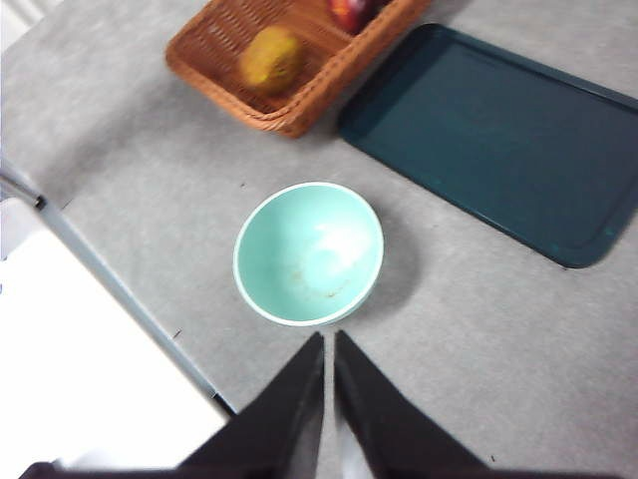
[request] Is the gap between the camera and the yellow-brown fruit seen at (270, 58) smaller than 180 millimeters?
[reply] No
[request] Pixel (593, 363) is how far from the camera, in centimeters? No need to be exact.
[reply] Approximately 32 centimeters
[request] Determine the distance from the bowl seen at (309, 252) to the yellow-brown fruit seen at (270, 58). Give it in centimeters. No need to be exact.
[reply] Approximately 20 centimeters
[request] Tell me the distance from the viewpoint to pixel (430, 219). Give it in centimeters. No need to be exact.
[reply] Approximately 39 centimeters
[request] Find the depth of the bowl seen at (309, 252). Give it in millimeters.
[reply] Approximately 403 millimeters
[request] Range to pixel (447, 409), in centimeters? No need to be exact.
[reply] Approximately 33 centimeters
